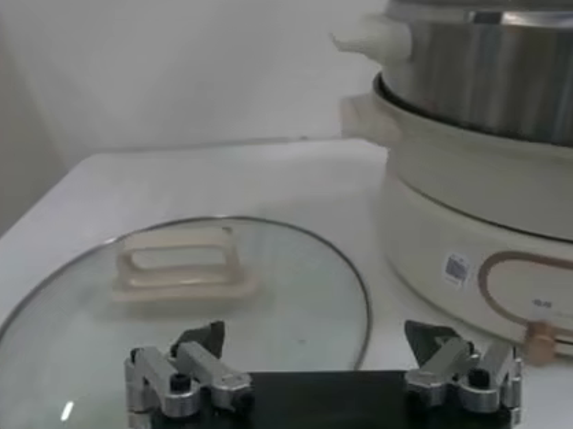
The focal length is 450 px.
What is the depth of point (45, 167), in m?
0.694
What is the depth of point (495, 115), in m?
0.243
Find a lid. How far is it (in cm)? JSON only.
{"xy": [250, 272], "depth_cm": 34.8}
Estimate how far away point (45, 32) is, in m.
0.600
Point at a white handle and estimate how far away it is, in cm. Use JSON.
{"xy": [215, 281], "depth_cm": 33.9}
